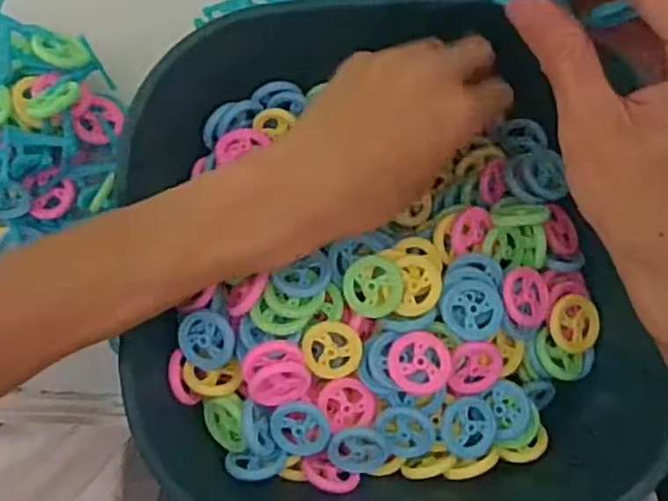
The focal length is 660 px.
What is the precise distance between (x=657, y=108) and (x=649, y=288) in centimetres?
6.8

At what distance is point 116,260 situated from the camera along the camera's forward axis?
283 mm

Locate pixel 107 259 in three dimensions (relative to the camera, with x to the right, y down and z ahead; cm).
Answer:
(-9.7, 0.4, 28.3)

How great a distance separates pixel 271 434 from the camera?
32.6cm

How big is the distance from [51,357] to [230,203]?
0.10 m

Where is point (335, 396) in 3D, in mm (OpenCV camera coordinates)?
(1, 72, 329)

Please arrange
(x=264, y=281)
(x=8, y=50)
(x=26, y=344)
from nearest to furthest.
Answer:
(x=26, y=344) < (x=264, y=281) < (x=8, y=50)

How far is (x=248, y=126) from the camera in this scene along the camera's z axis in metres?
0.36

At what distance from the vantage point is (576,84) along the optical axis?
0.24 meters

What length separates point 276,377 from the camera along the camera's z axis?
0.31m

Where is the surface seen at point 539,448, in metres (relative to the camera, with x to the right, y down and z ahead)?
(0.105, 0.101, 0.340)

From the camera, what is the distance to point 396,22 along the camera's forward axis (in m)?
0.34

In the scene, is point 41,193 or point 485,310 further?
point 41,193

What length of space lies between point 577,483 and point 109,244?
246 mm

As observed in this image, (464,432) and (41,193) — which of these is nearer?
(464,432)

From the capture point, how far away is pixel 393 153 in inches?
11.08

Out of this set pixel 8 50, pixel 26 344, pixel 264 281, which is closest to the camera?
pixel 26 344

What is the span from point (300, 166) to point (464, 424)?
15.2 centimetres

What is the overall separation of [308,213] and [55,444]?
245mm

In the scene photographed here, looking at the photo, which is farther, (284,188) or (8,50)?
(8,50)

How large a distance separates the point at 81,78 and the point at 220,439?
209 millimetres

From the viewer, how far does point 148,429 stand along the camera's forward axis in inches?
11.53

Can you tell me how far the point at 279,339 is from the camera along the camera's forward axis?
0.32m
